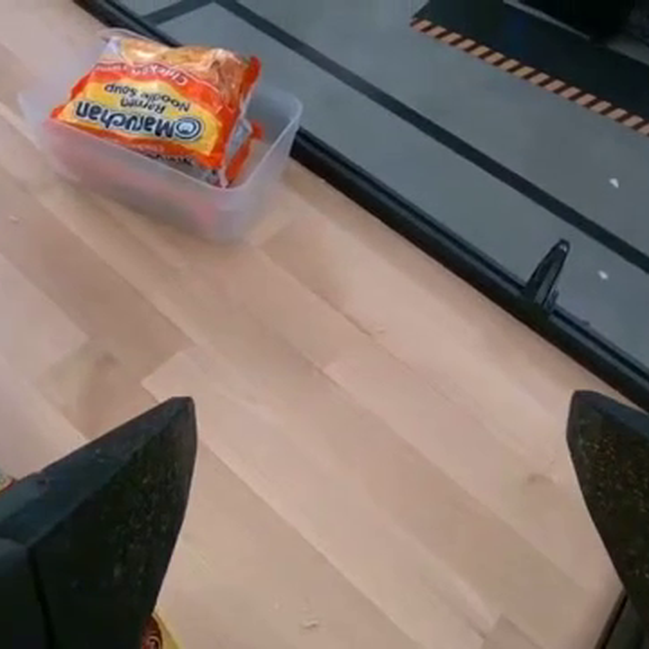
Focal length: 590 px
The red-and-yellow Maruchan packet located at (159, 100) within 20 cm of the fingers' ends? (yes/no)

No

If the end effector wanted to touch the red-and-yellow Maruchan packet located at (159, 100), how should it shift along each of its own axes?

Left by 13.1 cm / up by 5.8 cm / forward by 35.2 cm

